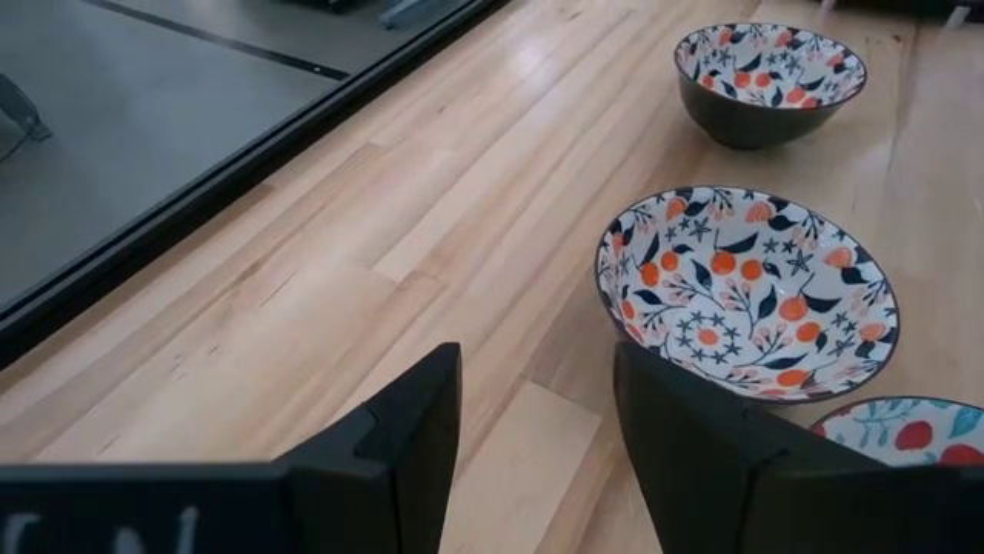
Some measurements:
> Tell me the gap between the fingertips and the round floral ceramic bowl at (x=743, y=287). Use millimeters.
191
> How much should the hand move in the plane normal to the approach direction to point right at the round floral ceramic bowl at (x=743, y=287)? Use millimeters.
118 to the right; 35 down
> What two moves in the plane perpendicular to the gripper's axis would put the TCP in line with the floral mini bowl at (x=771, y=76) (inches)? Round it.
8 to the right; 3 up
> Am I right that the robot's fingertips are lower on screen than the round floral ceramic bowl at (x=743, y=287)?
yes
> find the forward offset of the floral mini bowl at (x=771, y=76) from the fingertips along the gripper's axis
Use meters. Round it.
0.31
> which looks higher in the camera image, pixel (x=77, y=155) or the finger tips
pixel (x=77, y=155)
